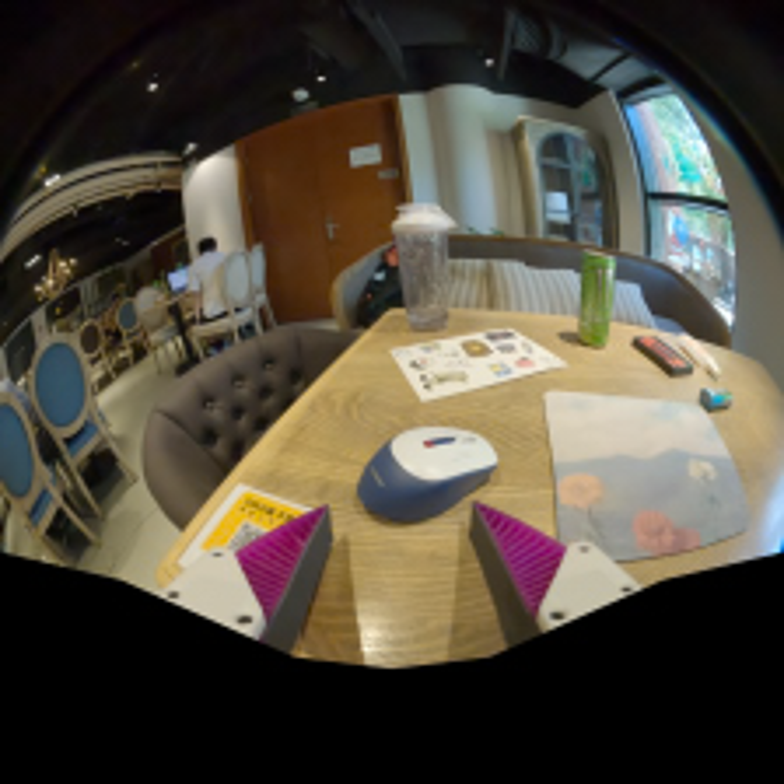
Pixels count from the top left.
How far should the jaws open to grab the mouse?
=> It's about 6.3 centimeters across.
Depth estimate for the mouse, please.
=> Maybe 20.5 centimeters.
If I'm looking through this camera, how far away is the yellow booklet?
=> About 22.2 centimeters from the camera.
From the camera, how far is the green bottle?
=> 37.0 centimeters.
